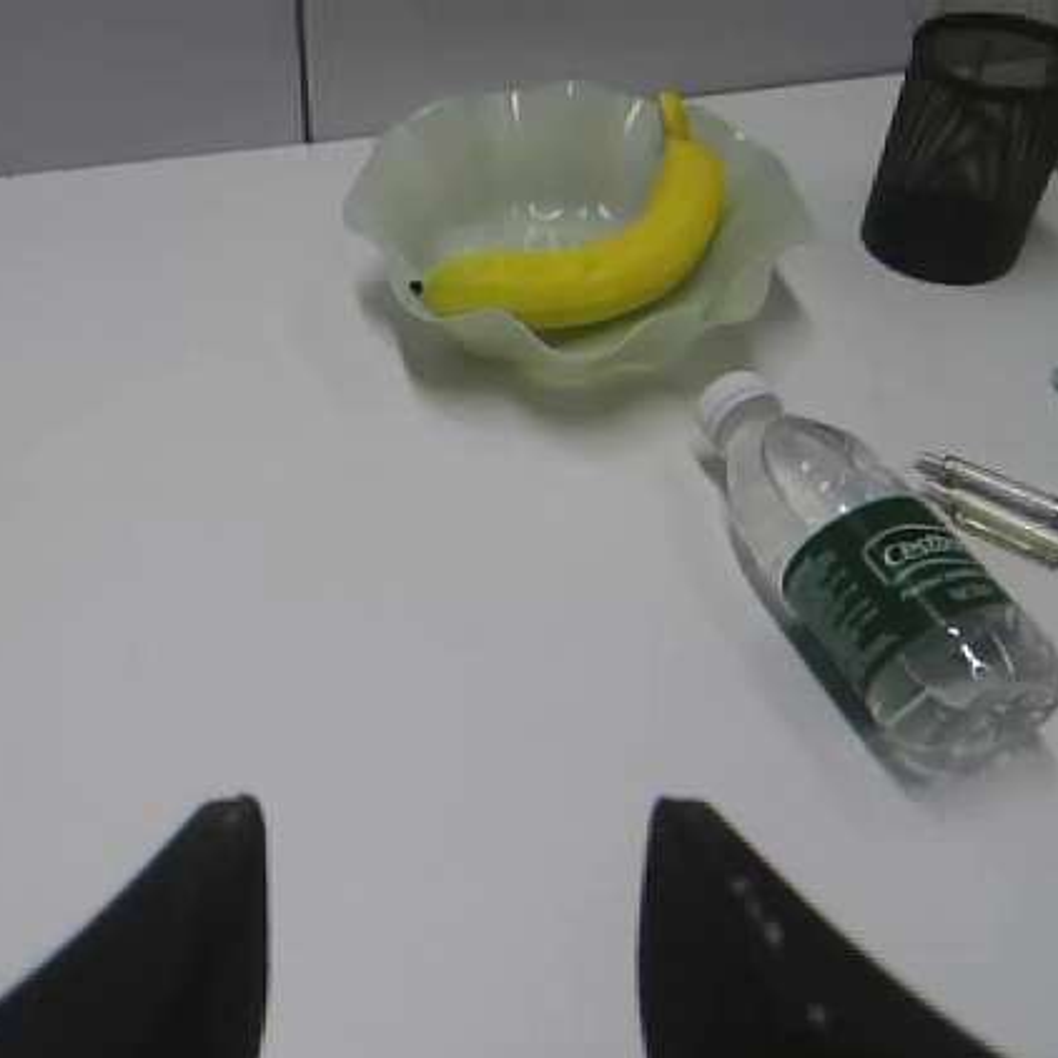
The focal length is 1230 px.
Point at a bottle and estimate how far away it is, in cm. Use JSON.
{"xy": [956, 675], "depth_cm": 38.9}
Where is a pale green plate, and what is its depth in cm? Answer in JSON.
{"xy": [550, 164], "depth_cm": 63.7}
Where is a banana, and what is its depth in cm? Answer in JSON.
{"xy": [577, 287], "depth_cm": 54.9}
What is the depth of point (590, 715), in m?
0.431
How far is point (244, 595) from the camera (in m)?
0.469
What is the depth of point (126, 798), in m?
0.408
